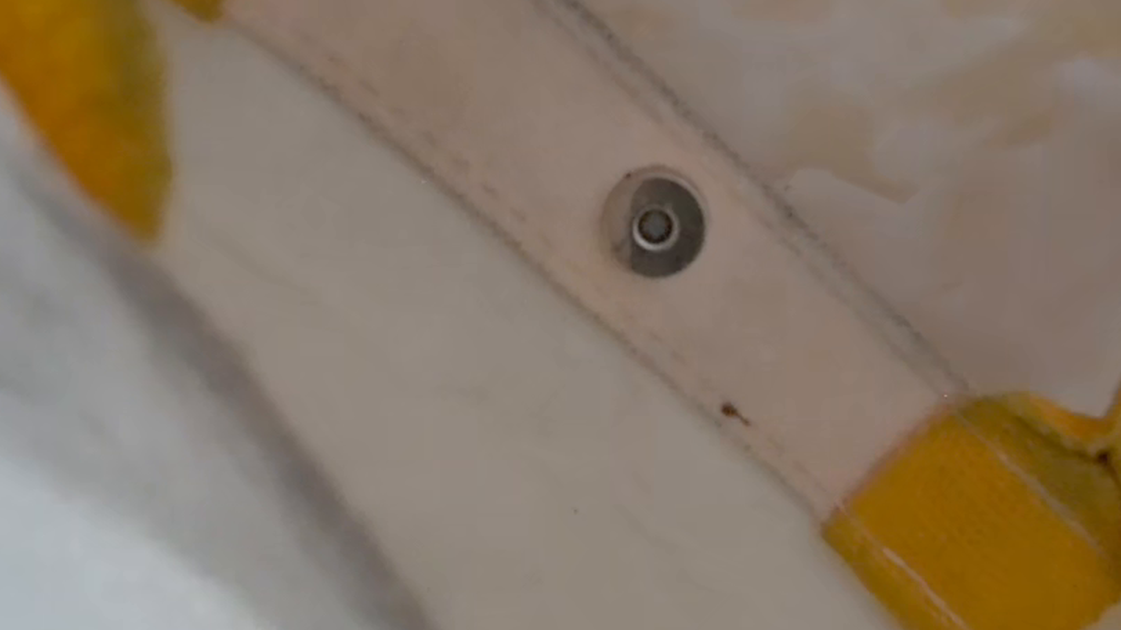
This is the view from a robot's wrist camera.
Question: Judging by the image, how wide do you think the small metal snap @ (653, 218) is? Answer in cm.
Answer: 1.6 cm.

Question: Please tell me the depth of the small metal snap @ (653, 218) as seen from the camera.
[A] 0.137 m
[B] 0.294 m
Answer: A

